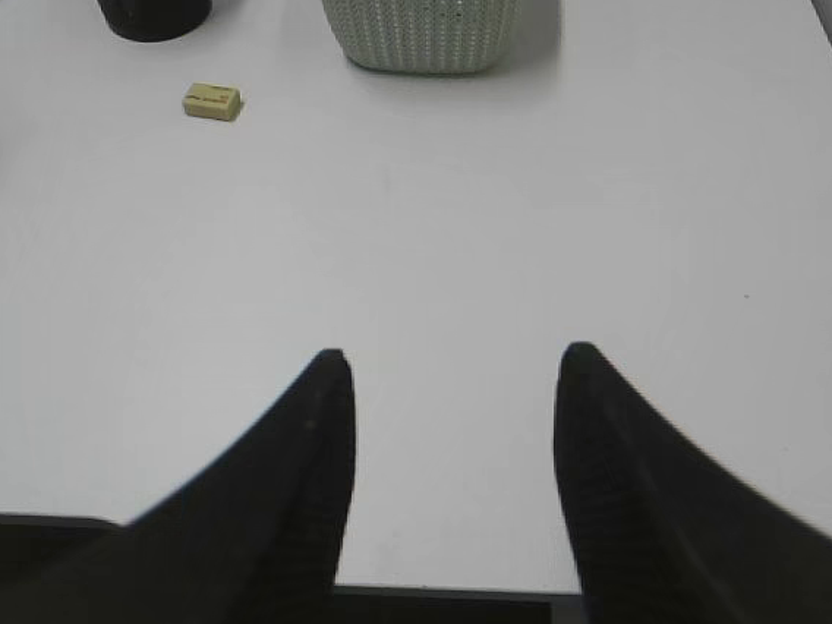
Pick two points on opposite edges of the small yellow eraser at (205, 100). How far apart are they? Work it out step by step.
True span ≈ 3.6 cm
Endpoints: (185, 97), (240, 106)
Span in pixels = sqrt((240 - 185)^2 + (106 - 97)^2) = 56 px
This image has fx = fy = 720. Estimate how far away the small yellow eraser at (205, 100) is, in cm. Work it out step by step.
Depth = focal length * true span / span in pixels = 720 * 3.6 / 56 = 46.3 cm
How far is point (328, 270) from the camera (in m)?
0.417
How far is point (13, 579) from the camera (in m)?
0.310
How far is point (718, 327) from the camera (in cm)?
40.1
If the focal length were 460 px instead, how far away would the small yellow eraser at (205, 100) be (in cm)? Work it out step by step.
Depth = focal length * true span / span in pixels = 460 * 3.6 / 56 = 29.6 cm
